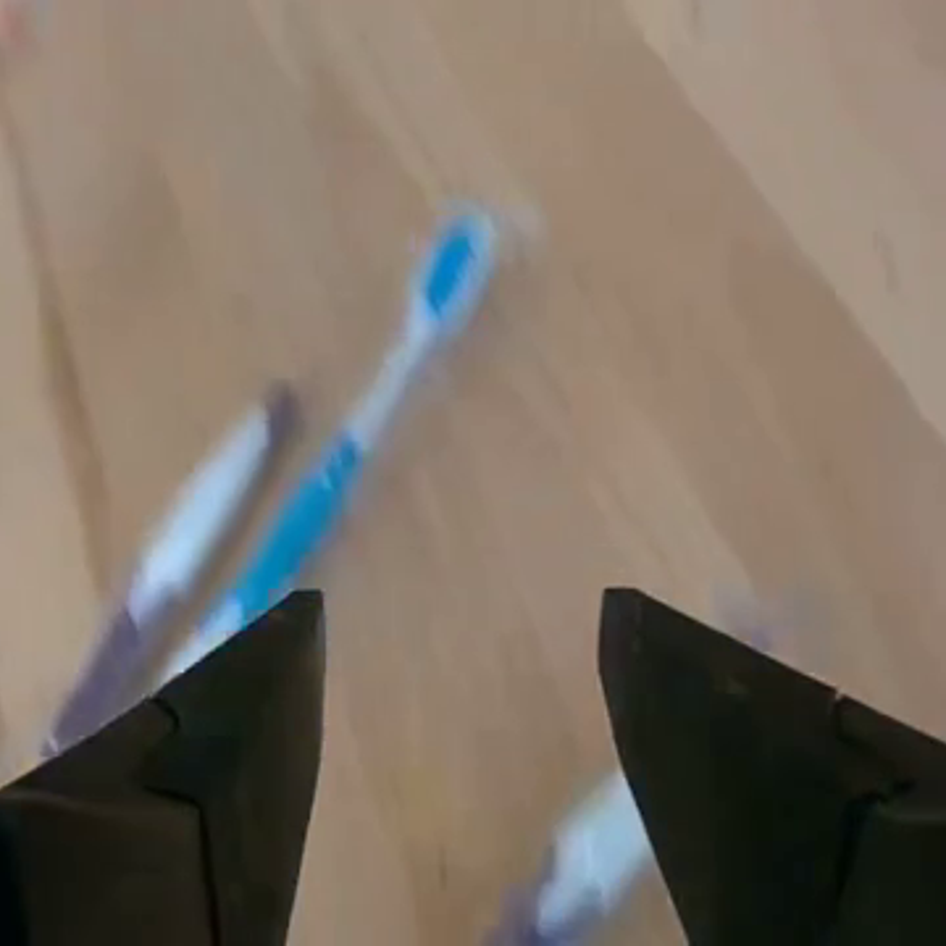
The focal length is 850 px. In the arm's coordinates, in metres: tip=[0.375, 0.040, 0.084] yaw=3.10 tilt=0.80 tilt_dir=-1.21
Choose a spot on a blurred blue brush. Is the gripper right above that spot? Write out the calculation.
Blurred blue brush: pixel (361, 450)
Where the gripper would land: (570, 689)
Gap right in the image ≈ -0.047 m
Gap up in the image ≈ 0.060 m
Image right, in the arm's axes = (cos(yaw), sin(yaw)) = (cos(3.10), sin(3.10)) = (-0.999, 0.042)
Image up, in the arm's axes = (-sin(yaw), cos(yaw)) = (-0.042, -0.999)
Move = gap right × image right + gap up × image up = -0.047 × (-0.999, 0.042) + 0.060 × (-0.042, -0.999) = (0.044, -0.062) m
Goal = tip + move = (0.375, 0.040) + (0.044, -0.062) = (0.419, -0.022) m
Length of the move = √(0.044² + (-0.062)²) = 0.076 m
Lined up (within 0.02 m)? 0.076 ≥ 0.02, so no
